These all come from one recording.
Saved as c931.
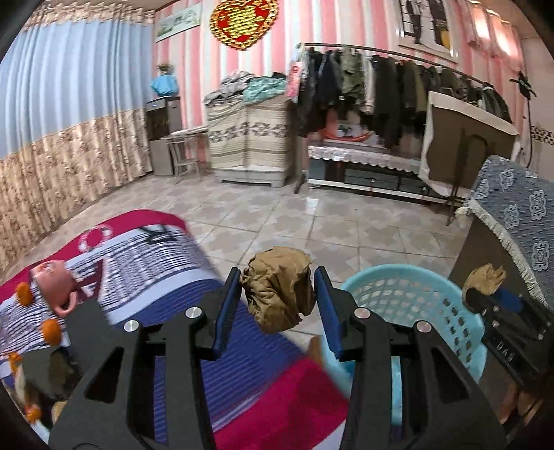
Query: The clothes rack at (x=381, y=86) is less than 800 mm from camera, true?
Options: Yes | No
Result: No
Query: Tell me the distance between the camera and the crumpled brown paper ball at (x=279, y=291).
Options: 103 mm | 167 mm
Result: 103 mm
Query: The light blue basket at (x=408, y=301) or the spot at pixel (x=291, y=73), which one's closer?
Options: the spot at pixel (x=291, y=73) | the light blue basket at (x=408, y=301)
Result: the light blue basket at (x=408, y=301)
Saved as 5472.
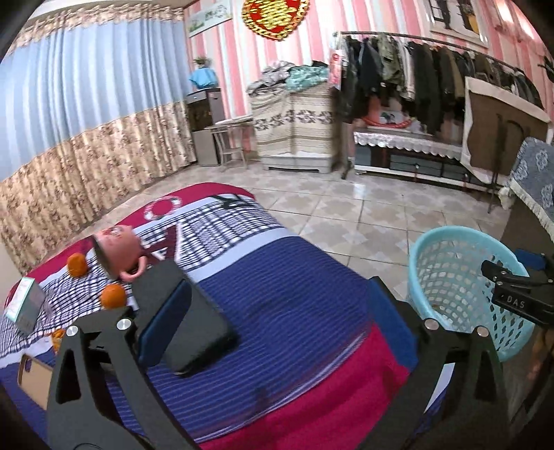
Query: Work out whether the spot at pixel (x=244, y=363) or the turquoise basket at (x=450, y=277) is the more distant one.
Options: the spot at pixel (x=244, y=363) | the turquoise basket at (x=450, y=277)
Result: the turquoise basket at (x=450, y=277)
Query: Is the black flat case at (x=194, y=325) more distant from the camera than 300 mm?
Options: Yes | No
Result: No
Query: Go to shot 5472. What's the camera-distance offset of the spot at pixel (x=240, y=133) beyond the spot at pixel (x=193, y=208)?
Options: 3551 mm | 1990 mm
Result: 1990 mm
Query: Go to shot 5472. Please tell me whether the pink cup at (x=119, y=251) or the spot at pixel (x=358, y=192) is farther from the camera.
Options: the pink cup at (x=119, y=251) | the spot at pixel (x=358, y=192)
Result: the spot at pixel (x=358, y=192)
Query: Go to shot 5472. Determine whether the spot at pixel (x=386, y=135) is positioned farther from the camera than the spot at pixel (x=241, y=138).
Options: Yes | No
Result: No
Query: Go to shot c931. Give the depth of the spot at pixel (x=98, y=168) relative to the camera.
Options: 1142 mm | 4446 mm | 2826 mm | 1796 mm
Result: 1796 mm
